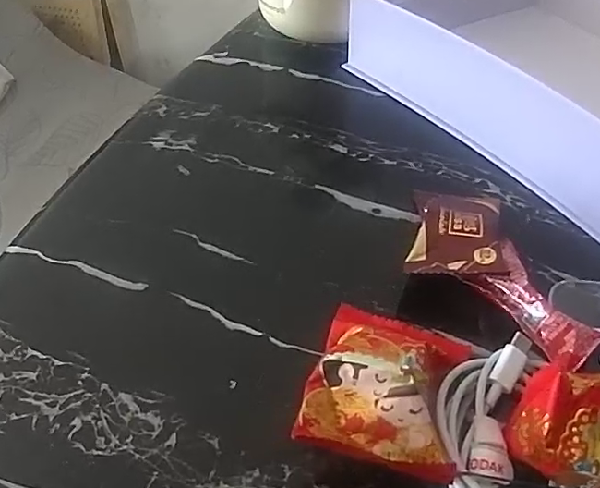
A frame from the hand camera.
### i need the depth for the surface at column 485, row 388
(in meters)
It's 0.187 m away.

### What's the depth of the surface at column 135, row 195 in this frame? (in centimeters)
About 28.1 cm from the camera.

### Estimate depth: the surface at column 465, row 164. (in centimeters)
28.7 cm, roughly.

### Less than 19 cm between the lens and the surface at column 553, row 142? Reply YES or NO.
NO.

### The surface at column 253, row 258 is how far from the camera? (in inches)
9.8 in from the camera.

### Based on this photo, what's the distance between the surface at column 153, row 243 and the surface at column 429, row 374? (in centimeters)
About 14.0 cm, straight-line.

